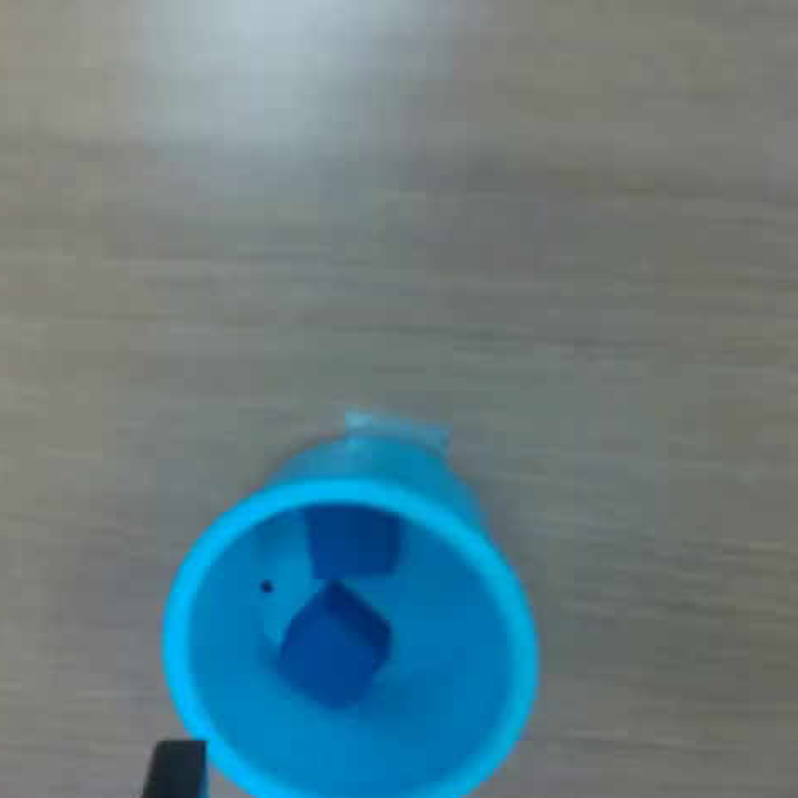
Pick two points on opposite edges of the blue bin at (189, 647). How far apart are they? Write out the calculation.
Actual size ≈ 9.7 cm
Opposite edges: (165, 609), (529, 609)
Size in the image = 529 − 165 = 364 px
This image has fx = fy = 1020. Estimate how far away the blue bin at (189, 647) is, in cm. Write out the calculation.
Depth = focal length × actual size ÷ size in the image = 1020 × 9.7 ÷ 364 = 27.2 cm
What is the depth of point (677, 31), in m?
0.293
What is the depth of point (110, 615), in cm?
36.5
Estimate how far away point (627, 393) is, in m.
0.320
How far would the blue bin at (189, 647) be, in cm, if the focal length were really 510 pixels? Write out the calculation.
Depth = focal length × actual size ÷ size in the image = 510 × 9.7 ÷ 364 = 13.6 cm
